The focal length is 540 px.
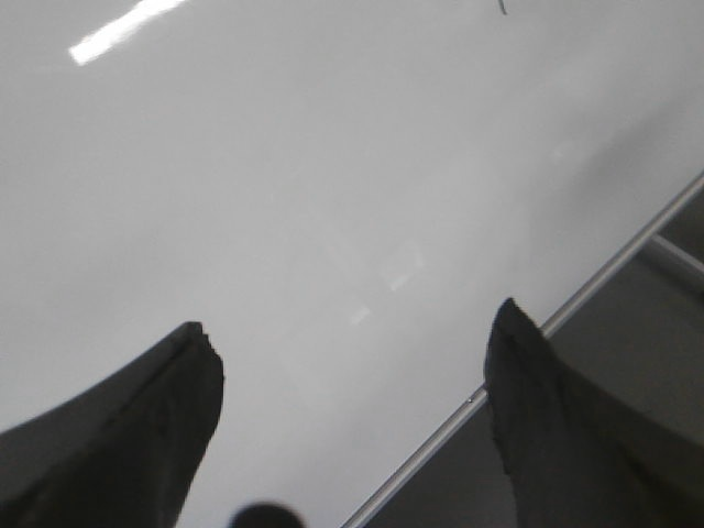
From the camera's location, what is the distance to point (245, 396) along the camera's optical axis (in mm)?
386

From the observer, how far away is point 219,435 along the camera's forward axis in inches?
15.10

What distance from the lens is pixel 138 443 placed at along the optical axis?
0.081m

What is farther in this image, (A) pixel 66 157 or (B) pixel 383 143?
(B) pixel 383 143

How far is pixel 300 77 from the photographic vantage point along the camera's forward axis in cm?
35.0

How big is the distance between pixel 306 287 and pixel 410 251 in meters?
0.089

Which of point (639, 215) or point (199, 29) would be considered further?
point (639, 215)

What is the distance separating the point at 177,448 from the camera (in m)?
0.096

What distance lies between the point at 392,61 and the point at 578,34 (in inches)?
6.73

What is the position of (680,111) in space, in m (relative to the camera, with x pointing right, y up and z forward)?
(0.311, 0.122, 0.517)

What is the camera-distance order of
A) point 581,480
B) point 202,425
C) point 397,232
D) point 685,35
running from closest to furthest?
point 581,480
point 202,425
point 397,232
point 685,35

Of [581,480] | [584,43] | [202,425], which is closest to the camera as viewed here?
[581,480]

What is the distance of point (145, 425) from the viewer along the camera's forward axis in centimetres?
8.4

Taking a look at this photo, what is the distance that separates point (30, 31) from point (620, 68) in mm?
441

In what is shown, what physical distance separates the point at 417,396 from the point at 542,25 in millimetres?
315

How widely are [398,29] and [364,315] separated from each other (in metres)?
0.208

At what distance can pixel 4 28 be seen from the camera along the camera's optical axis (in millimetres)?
275

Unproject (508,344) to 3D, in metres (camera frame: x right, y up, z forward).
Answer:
(0.030, -0.020, 0.103)

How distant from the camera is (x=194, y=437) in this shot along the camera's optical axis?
10.3cm

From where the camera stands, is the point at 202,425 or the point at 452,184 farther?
the point at 452,184

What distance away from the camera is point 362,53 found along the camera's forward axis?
14.32 inches

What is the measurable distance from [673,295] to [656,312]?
62 millimetres

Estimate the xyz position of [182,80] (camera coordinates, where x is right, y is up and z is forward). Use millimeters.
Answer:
(-100, 93, 319)
